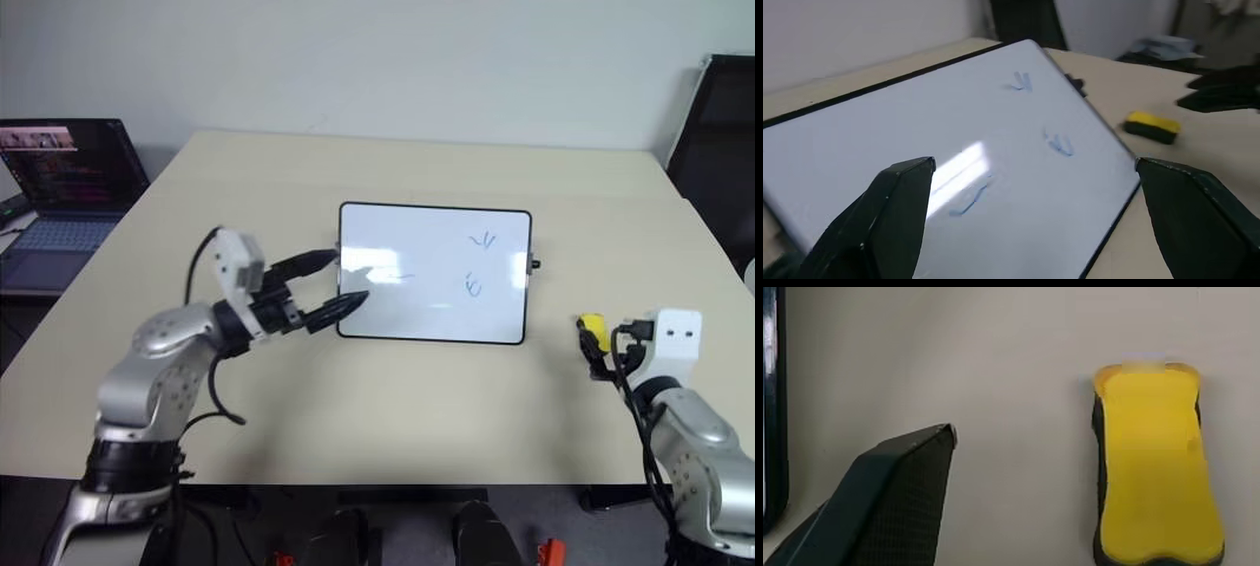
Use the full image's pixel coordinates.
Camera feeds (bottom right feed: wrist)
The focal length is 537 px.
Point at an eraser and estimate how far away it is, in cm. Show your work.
Position in the image: (1159, 473)
Edge pixels: (1098, 471), (1208, 470)
Apparent size = sqrt((1208 - 1098)^2 + (471 - 470)^2) = 110 px
True size: about 3.4 cm
Depth = focal length * true size / apparent size = 537 * 3.4 / 110 = 16.6 cm
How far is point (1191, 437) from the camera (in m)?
0.169
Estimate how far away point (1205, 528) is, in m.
0.156
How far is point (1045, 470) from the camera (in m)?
0.178
